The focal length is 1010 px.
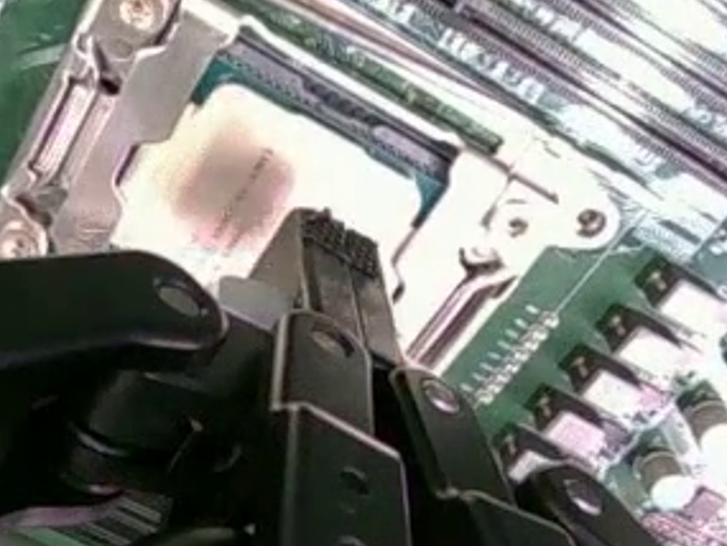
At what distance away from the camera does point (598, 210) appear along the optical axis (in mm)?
175

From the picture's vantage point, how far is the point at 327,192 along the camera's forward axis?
0.538ft

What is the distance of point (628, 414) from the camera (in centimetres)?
19.5

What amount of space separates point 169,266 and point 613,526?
61mm

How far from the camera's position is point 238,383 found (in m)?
0.12

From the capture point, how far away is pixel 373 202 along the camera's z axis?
16.6cm

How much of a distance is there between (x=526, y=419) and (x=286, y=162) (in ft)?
0.23

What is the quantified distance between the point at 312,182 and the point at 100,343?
0.07m

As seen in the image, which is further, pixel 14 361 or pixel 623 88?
pixel 623 88

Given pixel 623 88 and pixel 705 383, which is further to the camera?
pixel 705 383

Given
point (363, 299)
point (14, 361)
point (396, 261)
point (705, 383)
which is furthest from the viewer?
point (705, 383)

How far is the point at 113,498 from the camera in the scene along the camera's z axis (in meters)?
0.11

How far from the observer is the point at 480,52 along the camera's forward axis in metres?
0.16

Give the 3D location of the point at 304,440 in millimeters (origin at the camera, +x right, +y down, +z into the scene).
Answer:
(-6, 16, 95)

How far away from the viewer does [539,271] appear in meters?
0.18

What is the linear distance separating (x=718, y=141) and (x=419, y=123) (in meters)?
0.05

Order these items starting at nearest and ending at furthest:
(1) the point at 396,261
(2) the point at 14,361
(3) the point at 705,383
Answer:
(2) the point at 14,361
(1) the point at 396,261
(3) the point at 705,383

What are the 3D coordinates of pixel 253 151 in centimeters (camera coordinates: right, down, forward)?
(-1.7, -1.9, 16.0)

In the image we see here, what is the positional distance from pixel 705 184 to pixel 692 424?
0.153ft

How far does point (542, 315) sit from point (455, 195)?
3.2 cm

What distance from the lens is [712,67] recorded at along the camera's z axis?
0.16 m

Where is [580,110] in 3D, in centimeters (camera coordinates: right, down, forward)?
(3.4, -2.5, 16.7)

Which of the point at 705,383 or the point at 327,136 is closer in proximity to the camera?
the point at 327,136
